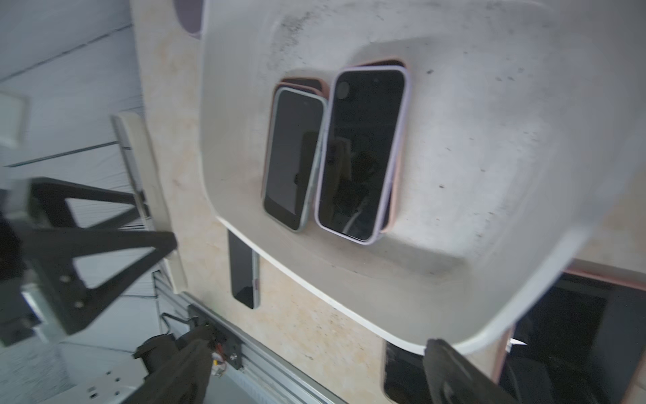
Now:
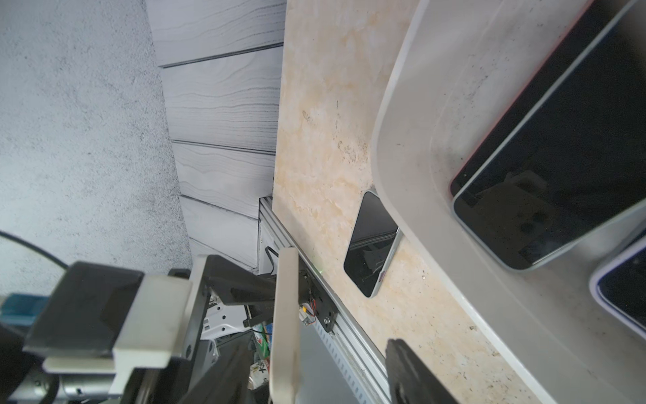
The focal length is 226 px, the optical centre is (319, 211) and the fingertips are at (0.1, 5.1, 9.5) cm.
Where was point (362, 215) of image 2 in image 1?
[231, 242]
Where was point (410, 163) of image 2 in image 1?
[235, 190]
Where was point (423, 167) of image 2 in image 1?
[243, 189]
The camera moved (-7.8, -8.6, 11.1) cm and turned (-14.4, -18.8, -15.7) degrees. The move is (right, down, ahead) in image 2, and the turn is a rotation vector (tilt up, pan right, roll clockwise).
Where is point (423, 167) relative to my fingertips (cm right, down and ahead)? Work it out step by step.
Same point in image 1: (243, 189)
Lens distortion: small
With the camera's turn undone = (243, 189) rotated by (14.4, 18.8, 15.7) degrees = (334, 121)
Parallax in x = 334 − 423 = -89 px
Pixels from centre = 334 − 319 = 15 px
Depth = (focal length × move right − pixels from centre × move ahead) / parallax = (226 × (-7.8) − 15 × 11.1) / (-89) = (-1762.8 − 166.5) / (-89) = -1929.3 / (-89) = 21.7 cm
Right of the camera ≈ 10.0 cm
Down from the camera ≈ -4.0 cm
From the fingertips = (right, down, depth) − fingertips = (10.0, -4.0, 21.7) − (0.1, 5.1, 9.5) = (9.9, -9.1, 12.2) cm
Between the fingers? no
